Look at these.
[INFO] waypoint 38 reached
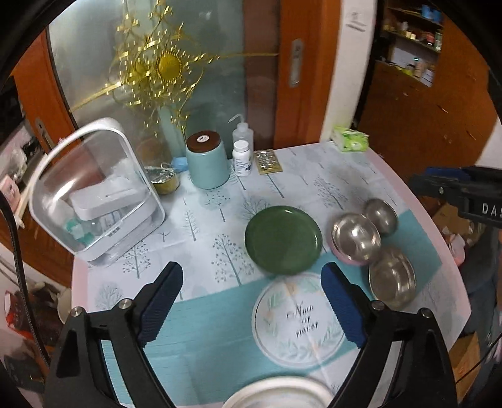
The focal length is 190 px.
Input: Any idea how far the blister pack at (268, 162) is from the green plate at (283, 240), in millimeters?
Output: 270 mm.
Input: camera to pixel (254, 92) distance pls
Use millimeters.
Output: 498 mm.
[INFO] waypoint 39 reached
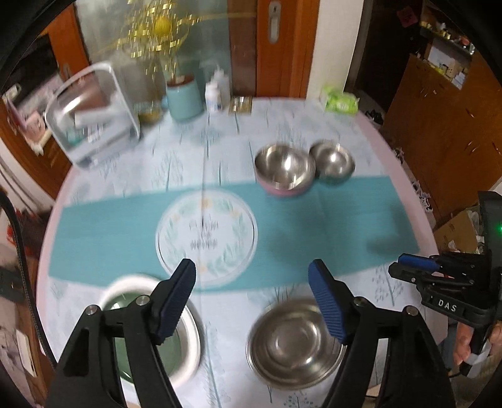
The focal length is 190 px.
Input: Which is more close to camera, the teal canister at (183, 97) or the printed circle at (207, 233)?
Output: The printed circle.
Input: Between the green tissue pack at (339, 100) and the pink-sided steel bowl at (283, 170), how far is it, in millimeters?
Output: 436 mm.
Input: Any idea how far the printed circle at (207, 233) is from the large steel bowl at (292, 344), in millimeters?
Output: 256 mm.
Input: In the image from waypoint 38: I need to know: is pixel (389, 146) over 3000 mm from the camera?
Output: No.
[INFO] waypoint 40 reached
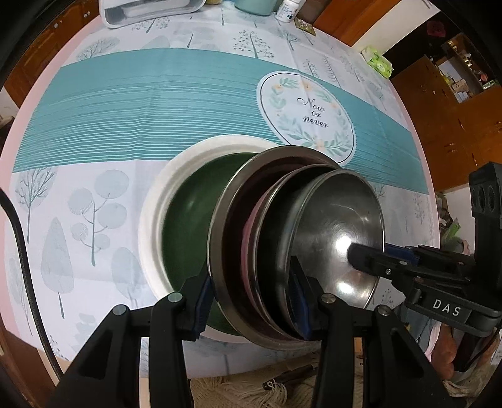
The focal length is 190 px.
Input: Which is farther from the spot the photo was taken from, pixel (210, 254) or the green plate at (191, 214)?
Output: The green plate at (191, 214).
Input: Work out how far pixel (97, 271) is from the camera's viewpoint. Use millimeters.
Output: 146 mm.
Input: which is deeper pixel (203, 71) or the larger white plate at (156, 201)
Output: Pixel (203, 71).
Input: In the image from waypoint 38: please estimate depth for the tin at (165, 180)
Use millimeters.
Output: 490 mm.
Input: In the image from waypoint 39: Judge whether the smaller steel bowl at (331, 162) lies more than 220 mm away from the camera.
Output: Yes.
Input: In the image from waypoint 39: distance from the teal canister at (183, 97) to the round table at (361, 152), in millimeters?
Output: 543 mm.
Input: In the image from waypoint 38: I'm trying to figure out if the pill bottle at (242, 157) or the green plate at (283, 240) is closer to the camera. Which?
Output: The green plate.
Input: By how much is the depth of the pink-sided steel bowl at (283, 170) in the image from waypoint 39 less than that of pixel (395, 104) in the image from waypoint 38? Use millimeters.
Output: 882 mm.
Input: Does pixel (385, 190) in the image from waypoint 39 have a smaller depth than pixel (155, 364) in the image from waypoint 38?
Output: No.
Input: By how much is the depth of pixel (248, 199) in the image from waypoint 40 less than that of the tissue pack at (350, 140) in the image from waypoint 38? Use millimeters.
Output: 506 mm.
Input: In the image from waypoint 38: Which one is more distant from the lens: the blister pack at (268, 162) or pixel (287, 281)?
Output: The blister pack at (268, 162).
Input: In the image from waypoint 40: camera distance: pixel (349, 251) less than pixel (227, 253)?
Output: No.
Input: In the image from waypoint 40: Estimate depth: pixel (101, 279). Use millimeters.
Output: 146 mm.
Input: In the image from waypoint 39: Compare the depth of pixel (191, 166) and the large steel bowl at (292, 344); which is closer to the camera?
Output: The large steel bowl at (292, 344).
